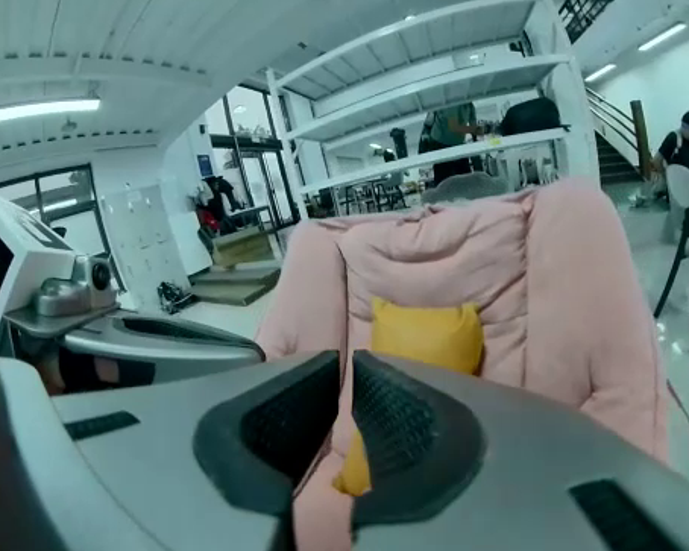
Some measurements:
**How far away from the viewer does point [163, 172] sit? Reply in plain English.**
Close to 3.12 m.

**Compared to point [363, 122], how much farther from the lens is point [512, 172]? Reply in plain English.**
Point [512, 172] sits 1.80 m further back.

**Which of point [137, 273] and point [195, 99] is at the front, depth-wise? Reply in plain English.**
Going with point [195, 99].

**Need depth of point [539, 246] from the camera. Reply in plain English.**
About 0.30 m from the camera.

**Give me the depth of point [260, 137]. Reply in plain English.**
Estimated at 4.74 m.

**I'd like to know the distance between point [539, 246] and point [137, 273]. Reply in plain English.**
My estimate is 4.18 m.

